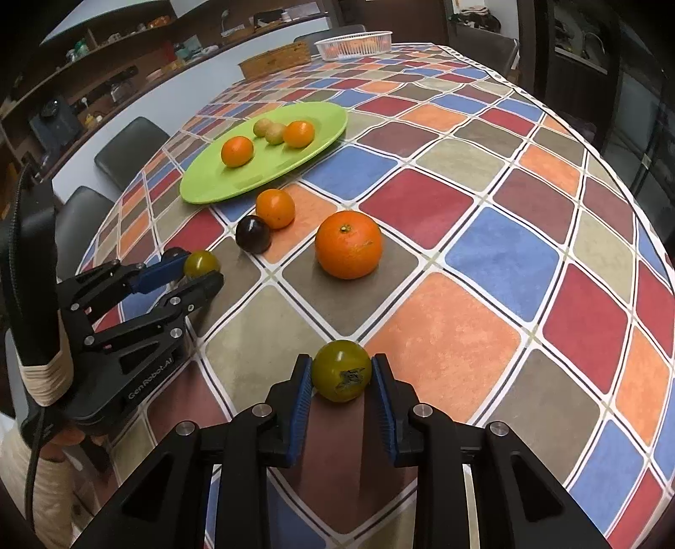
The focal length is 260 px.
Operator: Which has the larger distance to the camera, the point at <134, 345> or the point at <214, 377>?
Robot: point at <214, 377>
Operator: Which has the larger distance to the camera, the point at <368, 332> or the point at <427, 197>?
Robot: point at <427, 197>
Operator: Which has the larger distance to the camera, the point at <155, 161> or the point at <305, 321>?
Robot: point at <155, 161>
